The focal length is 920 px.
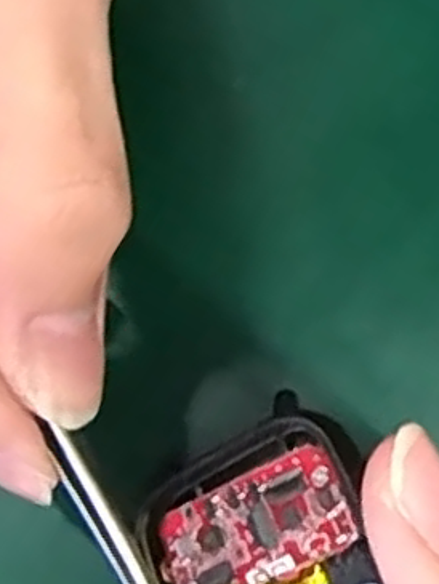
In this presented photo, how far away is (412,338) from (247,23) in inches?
2.67

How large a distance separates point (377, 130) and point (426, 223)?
0.77 inches

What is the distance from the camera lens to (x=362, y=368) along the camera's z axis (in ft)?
0.518

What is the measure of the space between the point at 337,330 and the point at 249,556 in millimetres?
44

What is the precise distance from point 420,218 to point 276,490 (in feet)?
0.193

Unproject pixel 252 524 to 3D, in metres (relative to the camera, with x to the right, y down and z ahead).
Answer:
(0.005, 0.033, 0.132)

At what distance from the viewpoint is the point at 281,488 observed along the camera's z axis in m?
0.131

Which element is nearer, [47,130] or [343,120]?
[47,130]

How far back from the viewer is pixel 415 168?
0.543 ft

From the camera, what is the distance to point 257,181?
0.547ft

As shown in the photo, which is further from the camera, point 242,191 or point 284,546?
point 242,191

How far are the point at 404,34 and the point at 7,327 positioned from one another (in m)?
0.096

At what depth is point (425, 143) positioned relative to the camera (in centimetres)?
16.6

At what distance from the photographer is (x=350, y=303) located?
16.1 cm

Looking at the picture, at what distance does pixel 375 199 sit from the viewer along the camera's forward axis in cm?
16.5

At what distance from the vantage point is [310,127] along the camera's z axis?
168 mm

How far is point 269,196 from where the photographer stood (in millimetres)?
166

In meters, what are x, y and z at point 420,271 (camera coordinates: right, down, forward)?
(0.035, -0.004, 0.161)

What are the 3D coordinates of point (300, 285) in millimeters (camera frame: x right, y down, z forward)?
(14, -1, 162)

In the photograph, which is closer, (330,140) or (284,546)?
(284,546)
